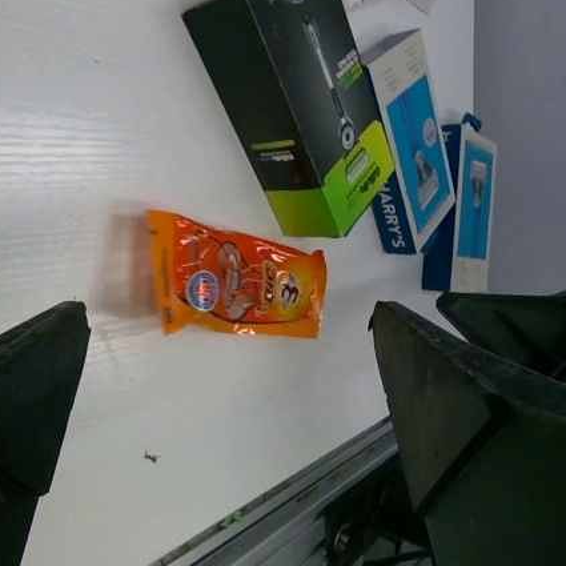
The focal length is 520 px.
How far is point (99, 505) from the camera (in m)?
0.306
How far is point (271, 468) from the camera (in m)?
0.419
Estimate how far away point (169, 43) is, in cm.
32.5
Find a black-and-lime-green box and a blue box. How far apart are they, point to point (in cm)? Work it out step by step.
Black-and-lime-green box: pixel (275, 40), depth ≈ 31.4 cm
Blue box: pixel (416, 199), depth ≈ 50.0 cm
Difference in the image plane ≈ 16.3 cm
Depth difference = 50.0 − 31.4 = 18.6 cm
Straight-line distance = √(difference in the image plane² + depth difference²) = √(16.3² + 18.6²) = 24.7 cm
